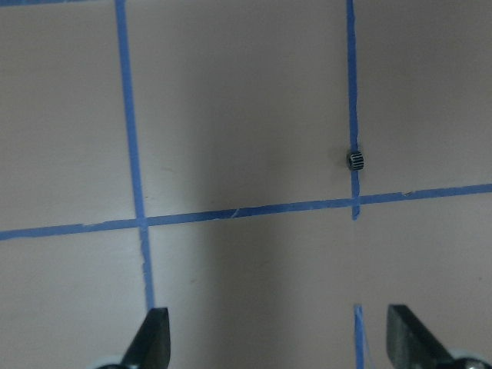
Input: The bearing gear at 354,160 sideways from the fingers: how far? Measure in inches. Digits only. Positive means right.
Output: 4.1
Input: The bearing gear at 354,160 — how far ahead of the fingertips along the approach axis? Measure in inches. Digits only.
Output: 9.7
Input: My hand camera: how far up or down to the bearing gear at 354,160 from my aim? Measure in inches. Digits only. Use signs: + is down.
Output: -2.3
